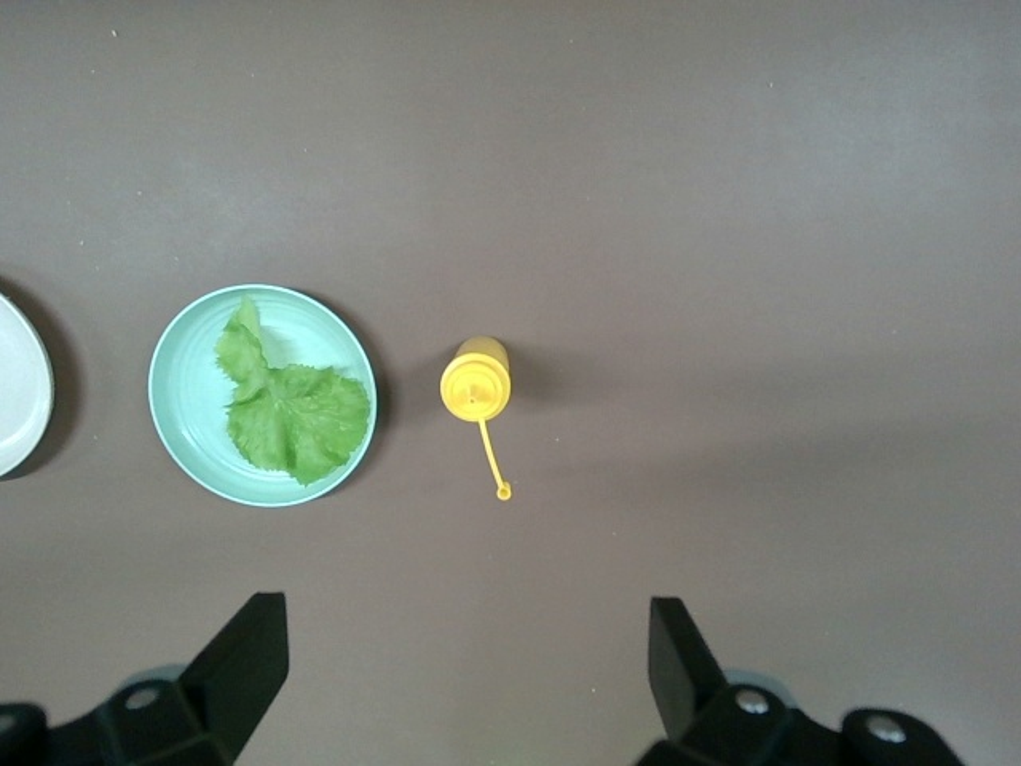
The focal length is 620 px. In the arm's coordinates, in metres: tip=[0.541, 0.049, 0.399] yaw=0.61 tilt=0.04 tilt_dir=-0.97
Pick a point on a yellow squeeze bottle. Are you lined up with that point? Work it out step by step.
Yellow squeeze bottle: pixel (476, 379)
Spot straight below the gripper: (494, 413)
Offset right in the picture ≈ -0.011 m
Offset up in the picture ≈ 0.025 m
Picture right, in the arm's axes = (cos(yaw), sin(yaw)) = (cos(0.61), sin(0.61)) = (0.820, 0.573)
Picture up, in the arm's axes = (-sin(yaw), cos(yaw)) = (-0.573, 0.820)
Move = offset right × picture right + offset up × picture up = -0.011 × (0.820, 0.573) + 0.025 × (-0.573, 0.820) = (-0.023, 0.014) m
New position = tip + move = (0.541, 0.049) + (-0.023, 0.014) = (0.518, 0.063) m
Length of the move = √((-0.023)² + 0.014²) = 0.027 m
Lined up (within 0.02 m)? 0.027 ≥ 0.02, so no
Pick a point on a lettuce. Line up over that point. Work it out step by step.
Lettuce: pixel (295, 415)
Spot straight below the gripper: (494, 413)
Offset right in the picture ≈ -0.181 m
Offset up in the picture ≈ -0.026 m
Picture right, in the arm's axes = (cos(yaw), sin(yaw)) = (cos(0.61), sin(0.61)) = (0.820, 0.573)
Picture up, in the arm's axes = (-sin(yaw), cos(yaw)) = (-0.573, 0.820)
Move = offset right × picture right + offset up × picture up = -0.181 × (0.820, 0.573) + (-0.026) × (-0.573, 0.820) = (-0.134, -0.125) m
New position = tip + move = (0.541, 0.049) + (-0.134, -0.125) = (0.407, -0.076) m
Length of the move = √((-0.134)² + (-0.125)²) = 0.183 m
Lined up to begin with (within 0.02 m)? 0.183 ≥ 0.02, so no
